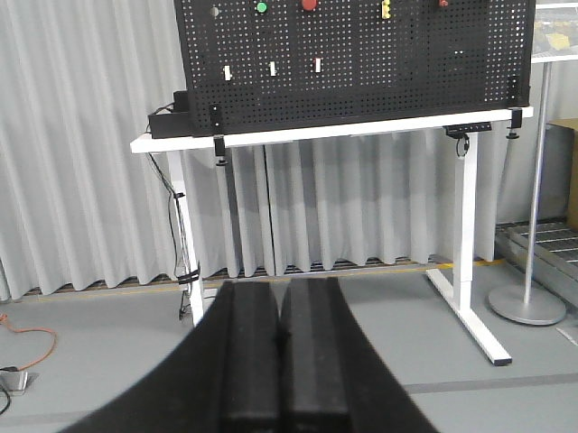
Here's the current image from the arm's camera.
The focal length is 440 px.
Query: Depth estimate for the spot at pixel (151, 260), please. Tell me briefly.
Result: The distance between the lens and the spot at pixel (151, 260) is 2215 mm.
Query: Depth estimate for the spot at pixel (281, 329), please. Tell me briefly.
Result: The distance between the lens and the spot at pixel (281, 329) is 97 mm.
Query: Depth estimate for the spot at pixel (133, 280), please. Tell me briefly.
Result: The distance between the lens and the spot at pixel (133, 280) is 2253 mm.
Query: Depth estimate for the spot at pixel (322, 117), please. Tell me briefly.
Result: The distance between the lens and the spot at pixel (322, 117) is 1315 mm.
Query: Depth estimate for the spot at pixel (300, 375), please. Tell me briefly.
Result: The distance between the lens and the spot at pixel (300, 375) is 80 mm.
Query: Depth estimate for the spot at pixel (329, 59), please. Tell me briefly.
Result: The distance between the lens and the spot at pixel (329, 59) is 1270 mm.
